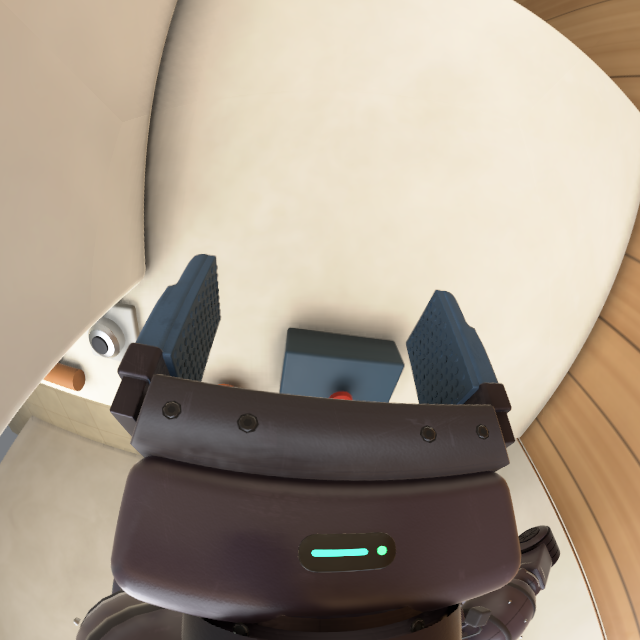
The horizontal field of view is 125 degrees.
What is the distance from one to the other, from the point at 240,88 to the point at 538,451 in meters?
0.736

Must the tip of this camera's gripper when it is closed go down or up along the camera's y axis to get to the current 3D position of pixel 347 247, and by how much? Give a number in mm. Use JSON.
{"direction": "up", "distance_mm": 66}

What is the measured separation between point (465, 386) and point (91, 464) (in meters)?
2.787

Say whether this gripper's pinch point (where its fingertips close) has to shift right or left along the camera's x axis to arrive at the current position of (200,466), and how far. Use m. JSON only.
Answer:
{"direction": "left", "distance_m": 0.027}

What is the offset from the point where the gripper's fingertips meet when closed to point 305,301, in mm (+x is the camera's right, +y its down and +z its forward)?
(-17, -13, 185)

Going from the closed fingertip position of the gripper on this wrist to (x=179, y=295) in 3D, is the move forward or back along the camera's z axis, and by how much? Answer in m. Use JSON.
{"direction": "back", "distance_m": 0.040}

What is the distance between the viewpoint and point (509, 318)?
33.9 centimetres

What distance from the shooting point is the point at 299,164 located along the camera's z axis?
0.802 feet

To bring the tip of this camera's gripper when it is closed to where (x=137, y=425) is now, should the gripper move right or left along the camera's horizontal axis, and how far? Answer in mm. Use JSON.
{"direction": "left", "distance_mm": 42}

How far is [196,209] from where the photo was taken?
0.851 feet

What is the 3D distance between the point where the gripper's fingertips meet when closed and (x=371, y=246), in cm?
17.8

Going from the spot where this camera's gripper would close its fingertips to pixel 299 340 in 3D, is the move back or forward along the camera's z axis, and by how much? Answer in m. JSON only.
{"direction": "forward", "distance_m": 0.177}

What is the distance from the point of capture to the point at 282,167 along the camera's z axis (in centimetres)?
24.5

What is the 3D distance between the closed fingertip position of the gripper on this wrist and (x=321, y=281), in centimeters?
17.7

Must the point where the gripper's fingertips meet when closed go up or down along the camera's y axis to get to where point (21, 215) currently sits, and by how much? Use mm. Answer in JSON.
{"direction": "up", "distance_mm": 51}

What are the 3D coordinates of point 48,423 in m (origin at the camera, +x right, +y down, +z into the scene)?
(-2.600, 0.991, 1.813)

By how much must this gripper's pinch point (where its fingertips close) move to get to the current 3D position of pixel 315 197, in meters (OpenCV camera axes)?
(-0.006, -0.109, 0.130)

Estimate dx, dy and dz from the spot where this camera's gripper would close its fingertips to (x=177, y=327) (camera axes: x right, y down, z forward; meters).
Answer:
(-0.045, 0.010, -0.048)

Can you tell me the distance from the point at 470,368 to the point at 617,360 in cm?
47.8

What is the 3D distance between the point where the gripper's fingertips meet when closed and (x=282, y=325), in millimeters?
204
